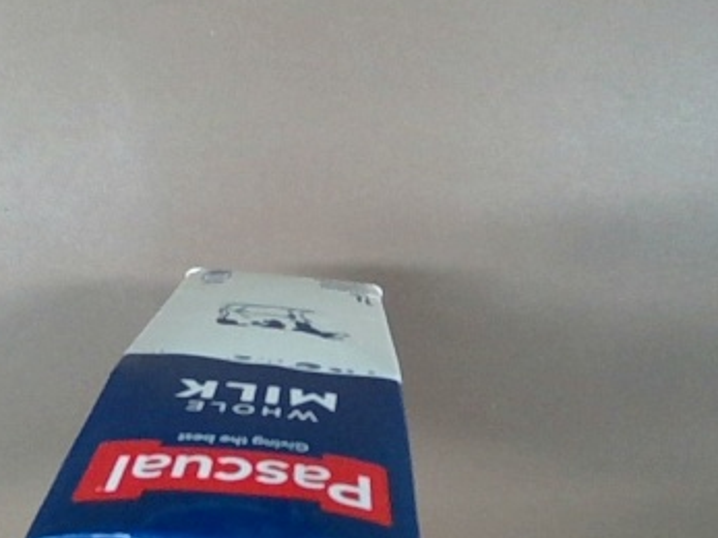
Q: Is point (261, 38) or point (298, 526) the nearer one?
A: Point (298, 526)
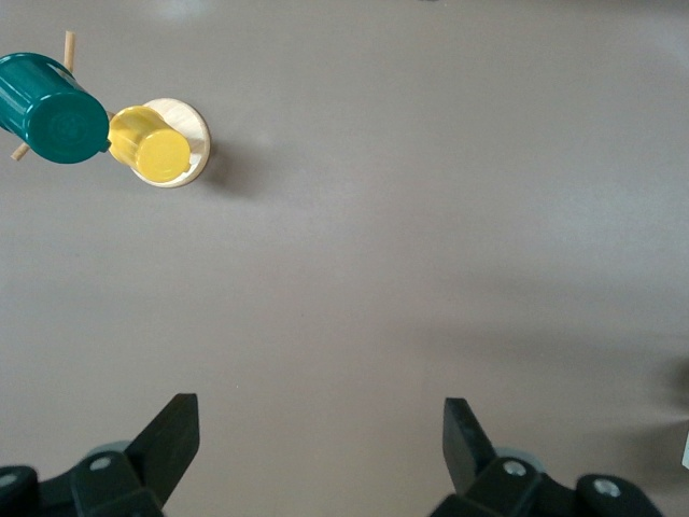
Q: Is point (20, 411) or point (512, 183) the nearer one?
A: Point (512, 183)
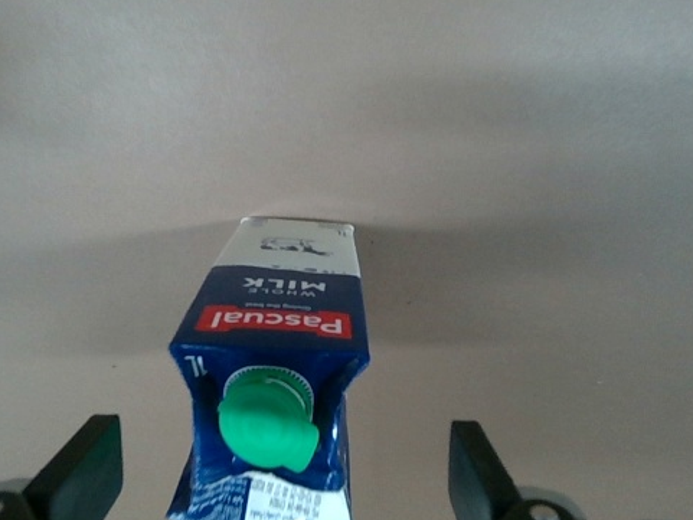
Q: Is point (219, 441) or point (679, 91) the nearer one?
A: Point (219, 441)
